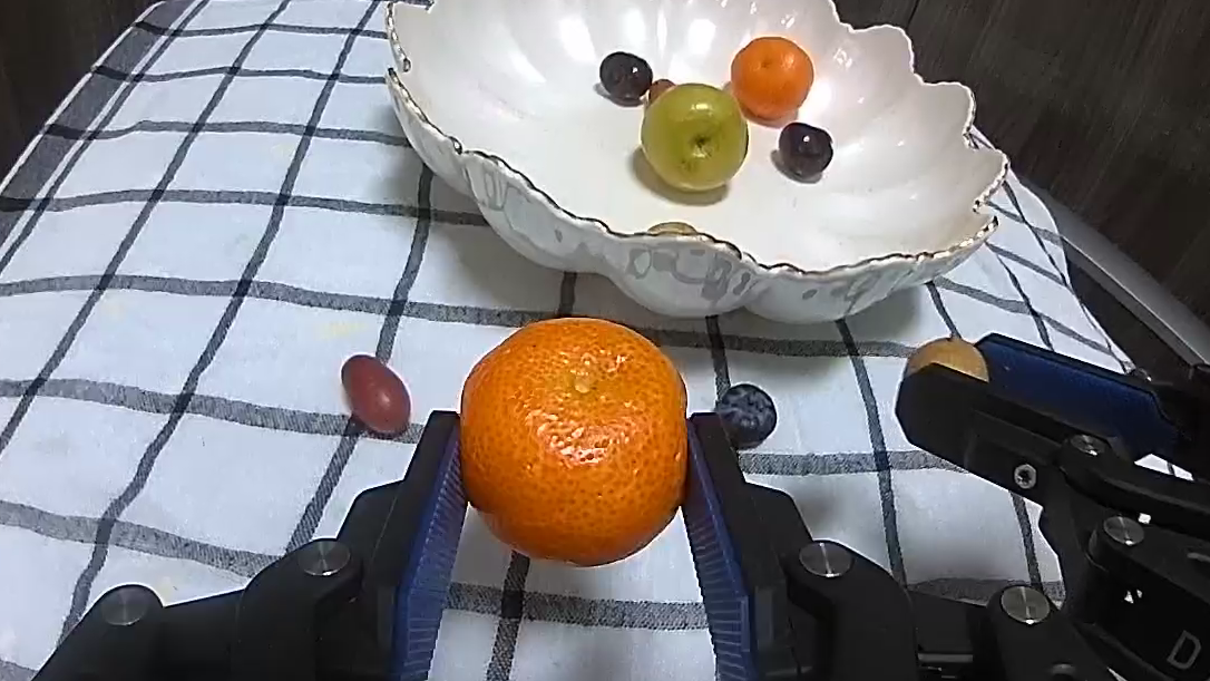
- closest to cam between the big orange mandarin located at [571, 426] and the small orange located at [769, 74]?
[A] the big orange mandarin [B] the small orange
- A
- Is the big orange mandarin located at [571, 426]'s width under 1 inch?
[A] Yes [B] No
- B
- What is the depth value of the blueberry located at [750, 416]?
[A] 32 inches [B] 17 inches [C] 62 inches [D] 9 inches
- D
